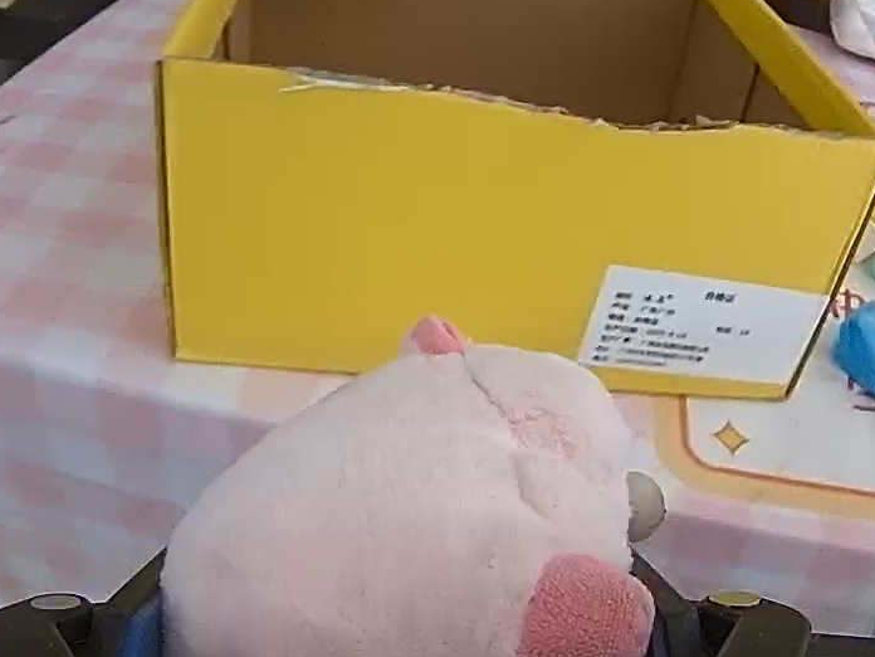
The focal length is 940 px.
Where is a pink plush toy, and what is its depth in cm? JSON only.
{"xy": [399, 595], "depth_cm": 10.7}
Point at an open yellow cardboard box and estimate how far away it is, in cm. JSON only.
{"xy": [472, 205], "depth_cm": 28.5}
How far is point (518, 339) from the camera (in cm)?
32.1
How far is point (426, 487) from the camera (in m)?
0.114
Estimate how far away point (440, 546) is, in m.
0.109
